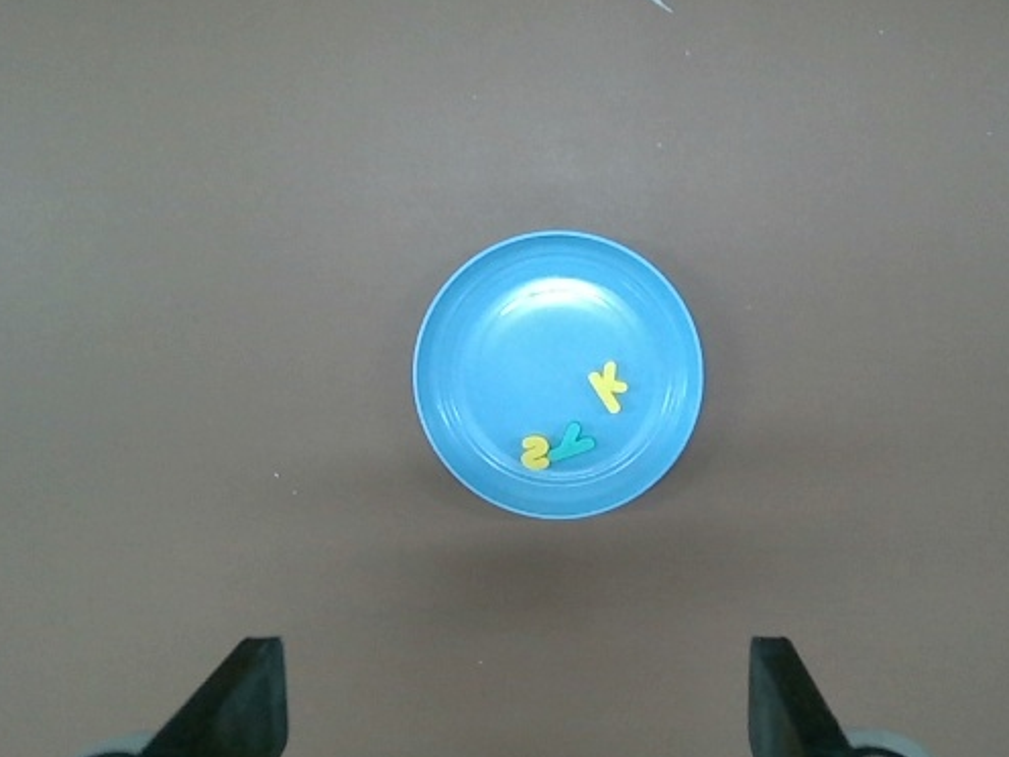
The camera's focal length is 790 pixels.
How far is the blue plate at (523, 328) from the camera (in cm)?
53.9
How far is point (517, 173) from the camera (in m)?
0.553
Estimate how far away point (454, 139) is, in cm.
55.1
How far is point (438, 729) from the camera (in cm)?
58.0
